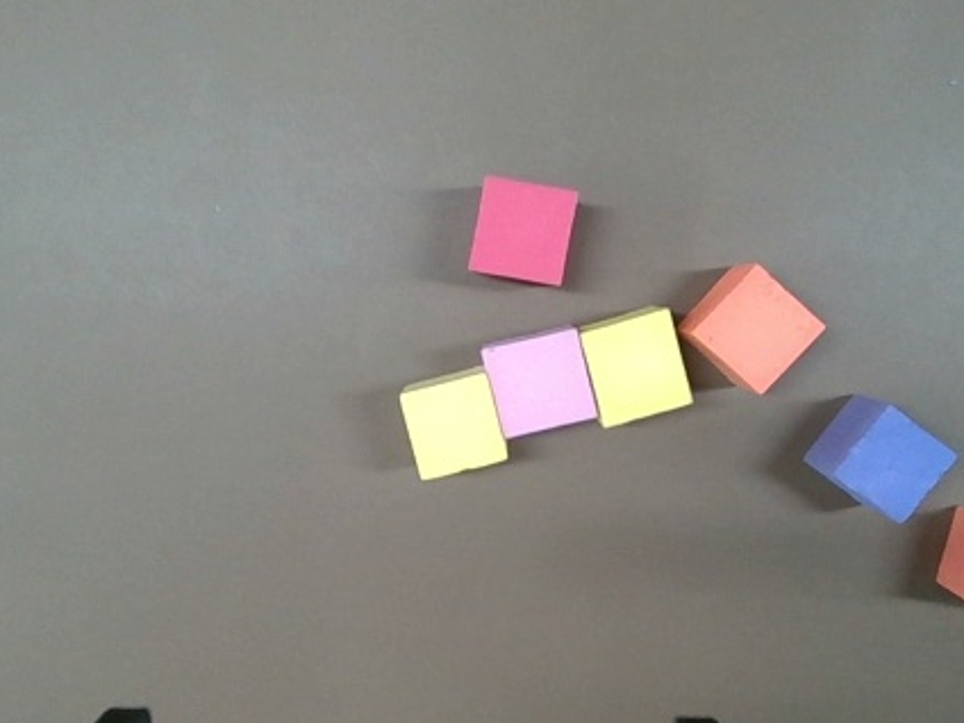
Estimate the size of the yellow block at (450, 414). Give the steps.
Real size ≈ 6.1 cm
Edge pixels: (441, 378), (465, 469)
Apparent size = √((465 - 441)² + (469 - 378)²) = 94 px
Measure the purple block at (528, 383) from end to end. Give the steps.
Real size ≈ 6.2 cm
Edge pixels: (494, 392), (587, 370)
Apparent size = √((587 - 494)² + (392 - 370)²) = 96 px
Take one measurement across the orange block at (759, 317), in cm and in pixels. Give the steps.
Real size ≈ 6.4 cm
Edge pixels: (716, 365), (785, 290)
Apparent size = √((785 - 716)² + (365 - 290)²) = 102 px
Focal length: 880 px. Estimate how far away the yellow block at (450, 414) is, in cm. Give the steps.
Distance = focal length · real size / apparent size = 880 · 6.1 / 94 = 57.1 cm
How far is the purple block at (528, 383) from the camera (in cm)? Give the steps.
Distance = focal length · real size / apparent size = 880 · 6.2 / 96 = 56.8 cm
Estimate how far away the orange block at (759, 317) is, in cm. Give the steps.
Distance = focal length · real size / apparent size = 880 · 6.4 / 102 = 55.2 cm
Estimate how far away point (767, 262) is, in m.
0.616
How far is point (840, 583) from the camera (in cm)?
64.9
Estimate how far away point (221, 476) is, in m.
0.646
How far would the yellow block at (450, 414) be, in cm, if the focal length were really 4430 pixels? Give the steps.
Distance = focal length · real size / apparent size = 4430 · 6.1 / 94 = 287.5 cm
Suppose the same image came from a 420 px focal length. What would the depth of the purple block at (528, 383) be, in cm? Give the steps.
Distance = focal length · real size / apparent size = 420 · 6.2 / 96 = 27.1 cm
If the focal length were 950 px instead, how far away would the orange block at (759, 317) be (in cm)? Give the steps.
Distance = focal length · real size / apparent size = 950 · 6.4 / 102 = 59.6 cm
